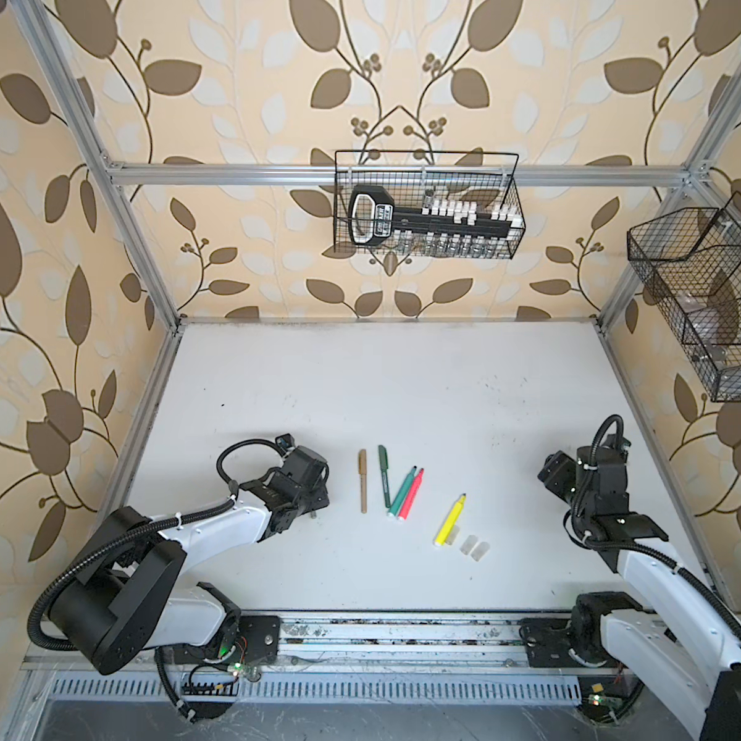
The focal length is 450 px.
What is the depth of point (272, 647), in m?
0.743
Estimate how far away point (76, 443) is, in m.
0.871
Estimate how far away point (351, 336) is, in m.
1.232
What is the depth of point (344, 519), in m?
0.894
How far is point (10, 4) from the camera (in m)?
0.710
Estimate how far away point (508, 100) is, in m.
0.836
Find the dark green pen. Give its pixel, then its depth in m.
(383, 457), 0.966 m
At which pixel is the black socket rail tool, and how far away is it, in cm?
(374, 218), 85.2 cm
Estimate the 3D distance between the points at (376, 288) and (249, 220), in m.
0.352
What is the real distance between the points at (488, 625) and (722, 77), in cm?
104.6
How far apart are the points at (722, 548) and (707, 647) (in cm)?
53.9
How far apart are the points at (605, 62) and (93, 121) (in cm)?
94.3
